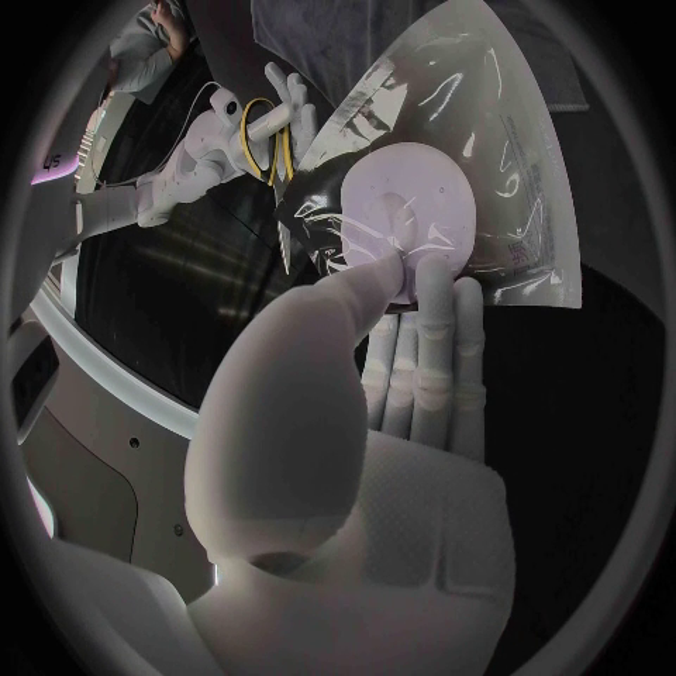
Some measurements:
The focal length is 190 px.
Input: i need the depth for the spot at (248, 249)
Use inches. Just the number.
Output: 39.5
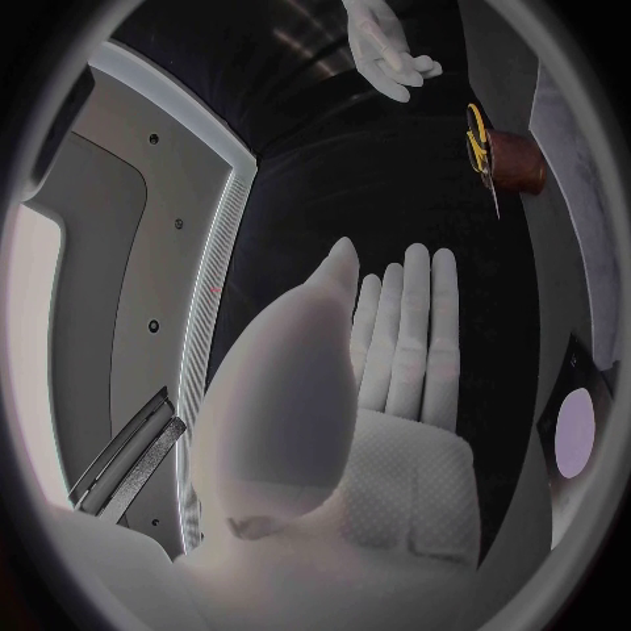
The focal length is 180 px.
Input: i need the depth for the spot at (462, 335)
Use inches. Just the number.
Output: 19.2
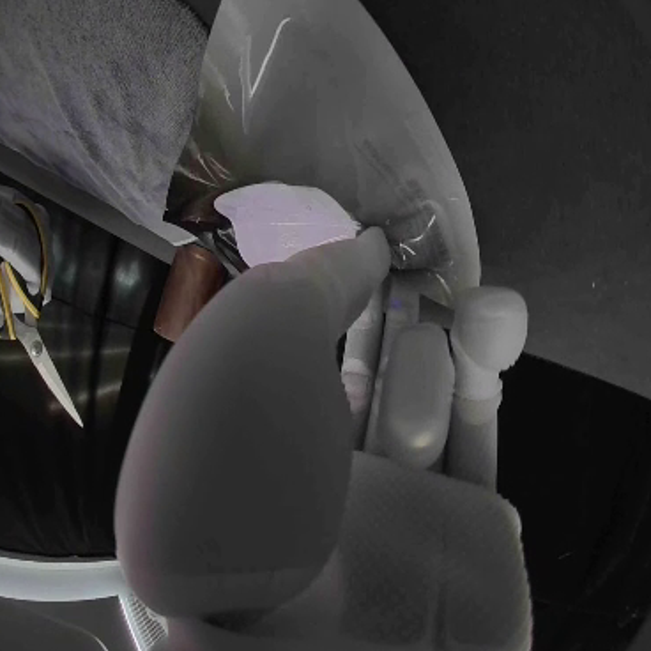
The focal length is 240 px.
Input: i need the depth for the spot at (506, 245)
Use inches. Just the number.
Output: 3.3
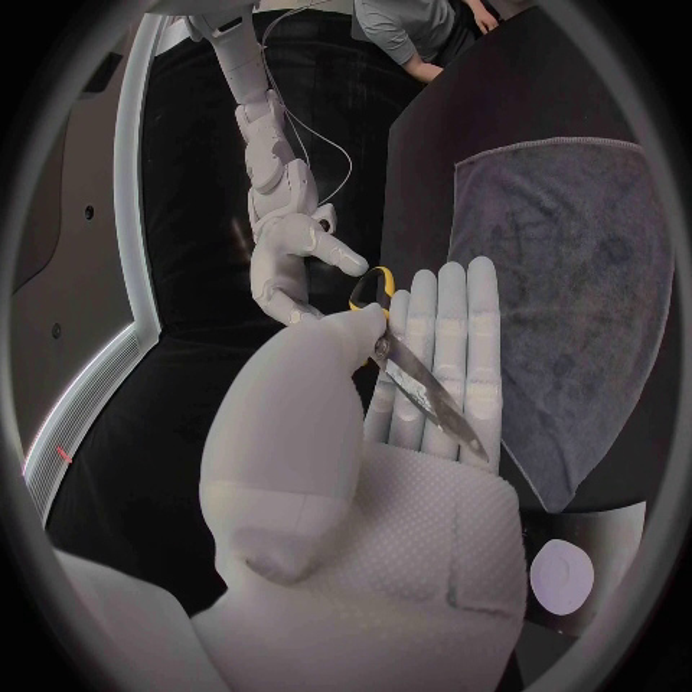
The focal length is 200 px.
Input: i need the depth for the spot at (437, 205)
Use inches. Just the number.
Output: 12.5
